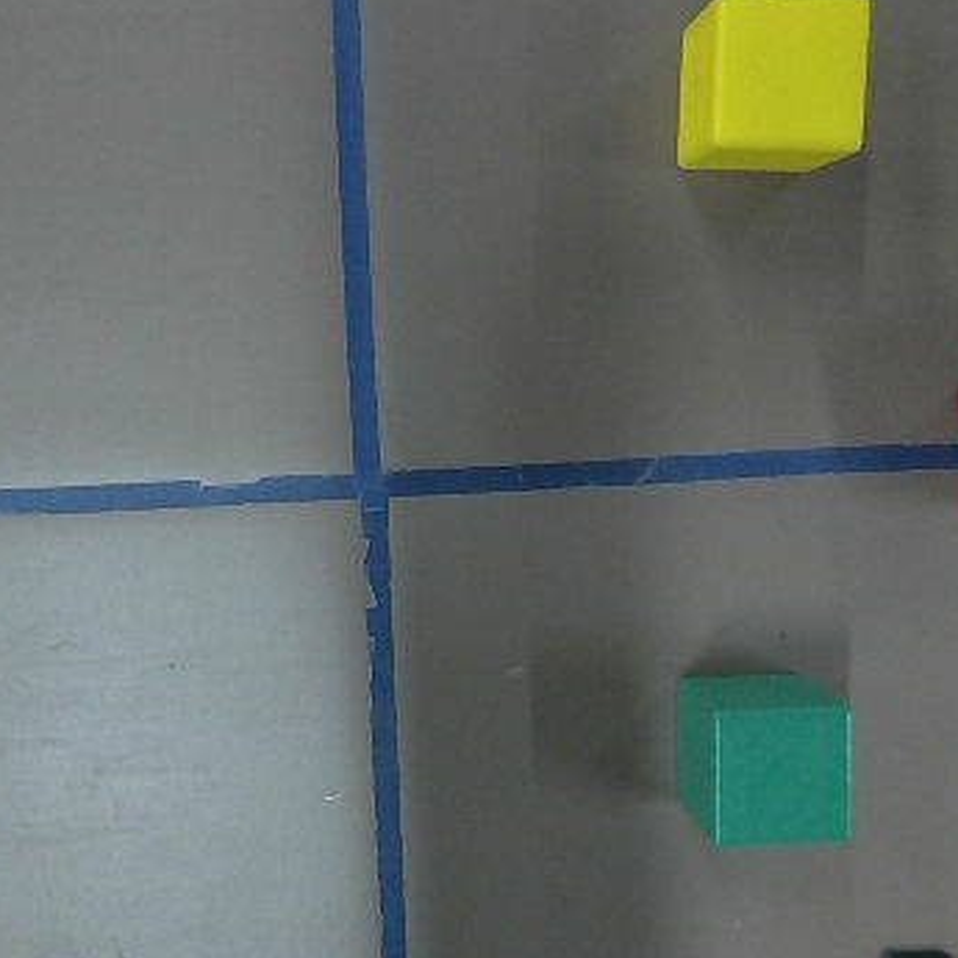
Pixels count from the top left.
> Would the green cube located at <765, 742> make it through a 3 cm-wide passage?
No
